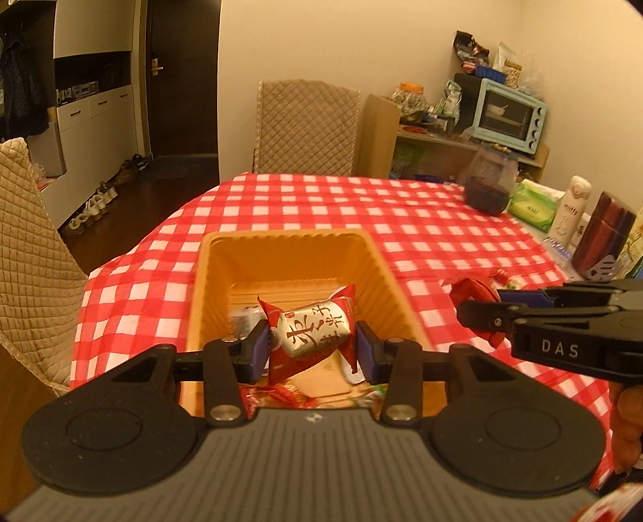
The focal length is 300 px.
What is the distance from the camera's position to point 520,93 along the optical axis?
3.386 feet

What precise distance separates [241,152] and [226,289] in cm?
124.9

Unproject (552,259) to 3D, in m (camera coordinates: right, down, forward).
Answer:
(0.532, 0.014, 0.508)

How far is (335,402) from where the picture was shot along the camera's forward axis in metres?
0.271

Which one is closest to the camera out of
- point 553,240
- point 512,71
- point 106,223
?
point 553,240

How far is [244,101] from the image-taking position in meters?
1.309

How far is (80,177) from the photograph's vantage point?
1755mm

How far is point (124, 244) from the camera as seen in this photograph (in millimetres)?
1659

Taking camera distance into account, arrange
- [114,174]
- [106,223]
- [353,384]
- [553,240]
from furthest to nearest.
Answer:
[114,174], [106,223], [553,240], [353,384]

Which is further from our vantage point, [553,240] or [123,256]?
[553,240]

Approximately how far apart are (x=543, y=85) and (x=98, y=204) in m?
3.058

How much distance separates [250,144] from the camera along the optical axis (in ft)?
4.715

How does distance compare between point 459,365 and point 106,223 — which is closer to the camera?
point 459,365

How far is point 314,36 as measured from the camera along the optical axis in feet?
3.763

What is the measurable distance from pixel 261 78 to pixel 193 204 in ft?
3.328

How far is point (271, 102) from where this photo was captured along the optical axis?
3.649ft

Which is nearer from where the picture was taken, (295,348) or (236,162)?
(295,348)

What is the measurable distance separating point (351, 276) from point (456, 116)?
1266 mm

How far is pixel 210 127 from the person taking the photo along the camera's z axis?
277.8cm

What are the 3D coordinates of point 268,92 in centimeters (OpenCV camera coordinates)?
(-18.3, -65.5, 109.0)

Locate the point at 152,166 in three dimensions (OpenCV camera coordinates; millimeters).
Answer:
(-1679, -907, 2724)

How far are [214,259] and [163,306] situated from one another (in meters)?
0.092

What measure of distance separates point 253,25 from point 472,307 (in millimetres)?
1485
